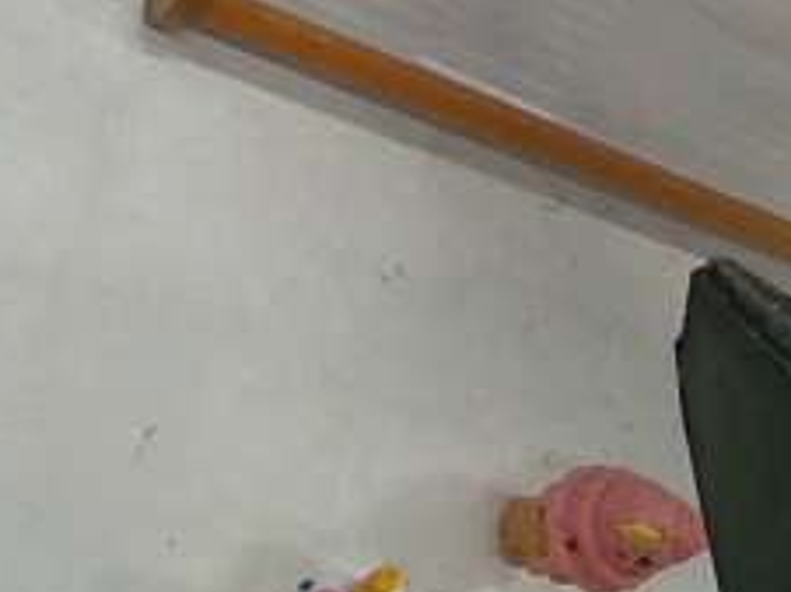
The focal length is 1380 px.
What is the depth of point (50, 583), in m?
0.364
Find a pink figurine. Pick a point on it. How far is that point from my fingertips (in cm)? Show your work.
Where the fingertips would meet: pixel (298, 282), depth ≈ 14.9 cm
Pink figurine: pixel (607, 527), depth ≈ 39.3 cm
Ahead = object depth − fingertip depth = 39.3 − 14.9 = 24.4 cm
Right of the fingertips ≈ 8.0 cm
Down from the fingertips ≈ 9.8 cm
Straight-line distance = √(ahead² + right² + down²) = √(24.4² + 8.0² + 9.8²) = 27.5 cm
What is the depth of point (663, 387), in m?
0.499
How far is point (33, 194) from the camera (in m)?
0.394
